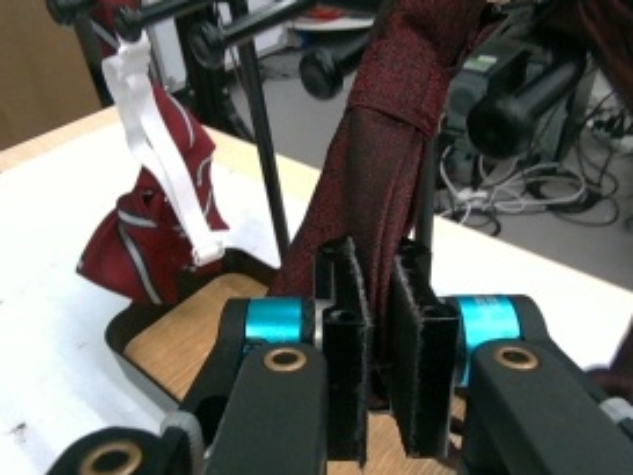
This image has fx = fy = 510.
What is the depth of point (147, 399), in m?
0.276
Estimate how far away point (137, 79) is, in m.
0.222
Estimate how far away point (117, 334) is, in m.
0.283
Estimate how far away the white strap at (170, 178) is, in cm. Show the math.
Physical size ≈ 10.2 cm
Endpoints: (121, 45), (202, 262)
Size in pixels = sqrt((202 - 121)^2 + (262 - 45)^2) = 232 px
Depth = focal length * physical size / size in pixels = 510 * 10.2 / 232 = 22.4 cm
